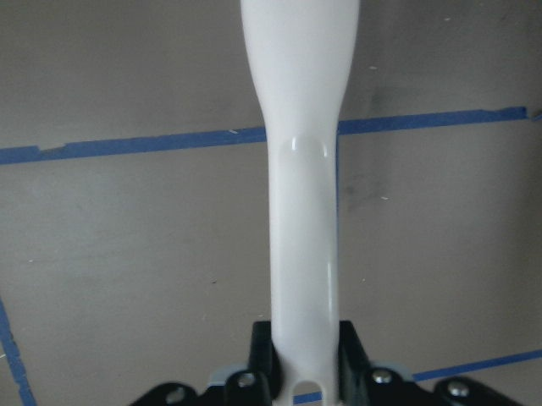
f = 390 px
Q1. Which of the point at [456, 161] and the point at [473, 390] is the camera farther from?
[A] the point at [473, 390] [B] the point at [456, 161]
A1. B

Q2. How much distance lies between the point at [334, 61] and the point at [409, 186], point to point?
[A] 7.2 in [B] 10.3 in [C] 21.1 in [D] 14.7 in
A2. A

Q3. I need to know which is nearer the camera, the point at [409, 186] or the point at [197, 109].
[A] the point at [409, 186] [B] the point at [197, 109]
A3. B

